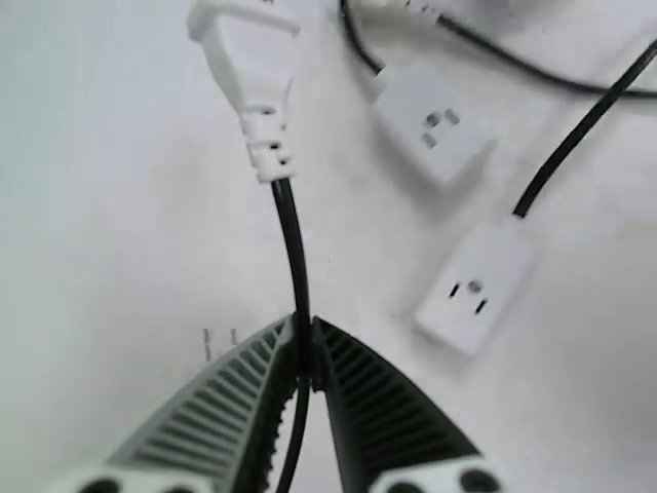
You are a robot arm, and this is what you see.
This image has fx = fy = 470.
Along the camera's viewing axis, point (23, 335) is 25.1 centimetres out.
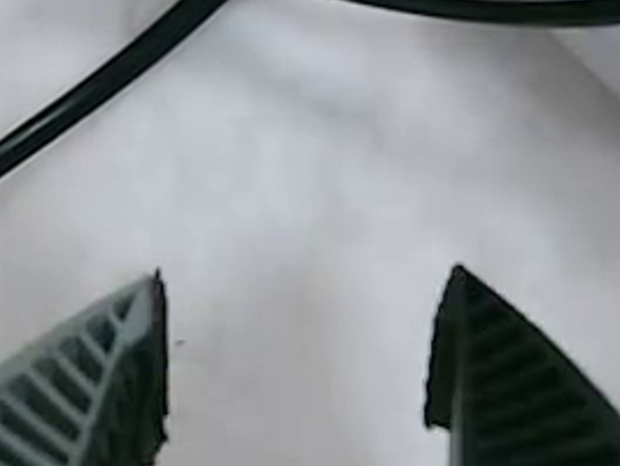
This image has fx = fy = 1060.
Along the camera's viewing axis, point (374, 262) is 14.5 centimetres out.
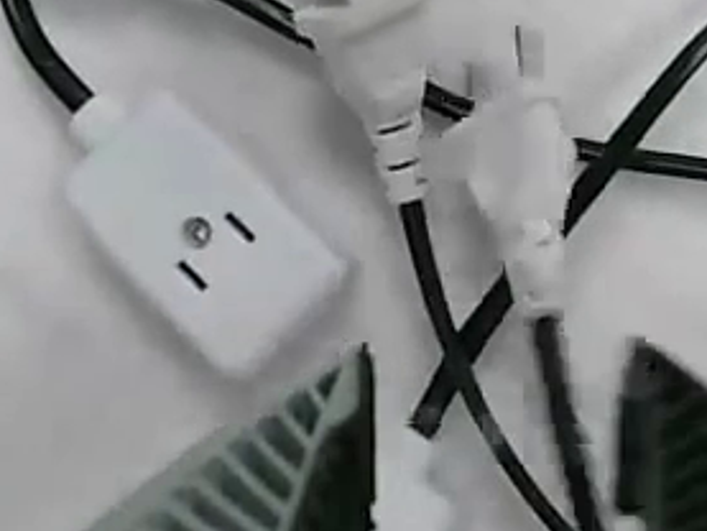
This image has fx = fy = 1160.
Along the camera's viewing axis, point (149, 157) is 19.6 centimetres out.
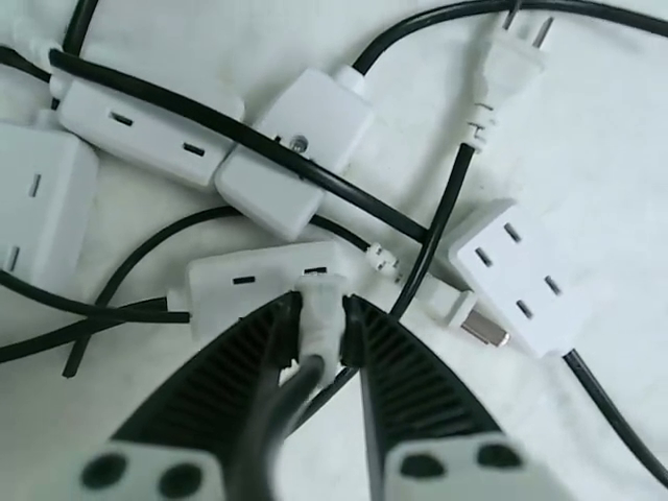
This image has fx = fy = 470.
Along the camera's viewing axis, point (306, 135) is 14.2 centimetres out.
